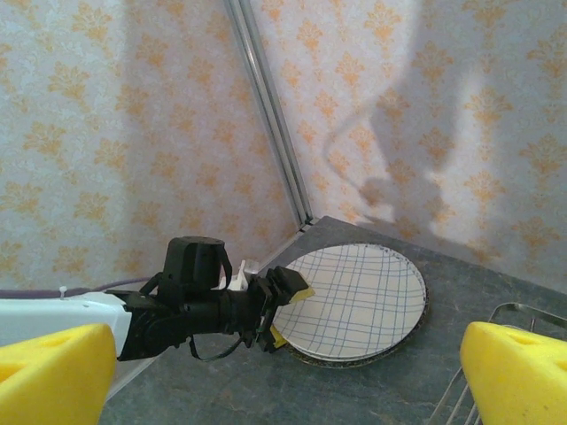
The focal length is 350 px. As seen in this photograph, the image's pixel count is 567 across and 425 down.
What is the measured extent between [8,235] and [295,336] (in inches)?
18.04

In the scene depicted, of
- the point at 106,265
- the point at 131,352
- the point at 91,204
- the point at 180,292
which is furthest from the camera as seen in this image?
the point at 106,265

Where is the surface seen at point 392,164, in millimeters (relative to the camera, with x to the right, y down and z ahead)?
(188, -81, 619)

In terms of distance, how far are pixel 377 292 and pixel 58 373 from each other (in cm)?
55.3

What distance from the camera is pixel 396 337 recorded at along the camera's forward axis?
19.46 inches

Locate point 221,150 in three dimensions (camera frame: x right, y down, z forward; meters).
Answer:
(-0.136, -0.121, 0.713)

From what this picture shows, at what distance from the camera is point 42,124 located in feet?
1.658

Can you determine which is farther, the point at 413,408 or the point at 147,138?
the point at 147,138

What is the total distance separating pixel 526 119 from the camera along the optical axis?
42.4 cm

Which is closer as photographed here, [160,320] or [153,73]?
[160,320]

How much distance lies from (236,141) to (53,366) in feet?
2.255

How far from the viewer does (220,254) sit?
1.421 feet

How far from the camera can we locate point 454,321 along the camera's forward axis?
0.523 meters

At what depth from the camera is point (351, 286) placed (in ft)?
1.985

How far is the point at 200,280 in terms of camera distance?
0.410 m

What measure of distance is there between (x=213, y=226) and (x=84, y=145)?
0.964 feet

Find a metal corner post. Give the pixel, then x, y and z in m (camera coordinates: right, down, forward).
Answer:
(270,115), at (-0.035, -0.203, 0.746)

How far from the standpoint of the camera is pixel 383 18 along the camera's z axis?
0.484 m
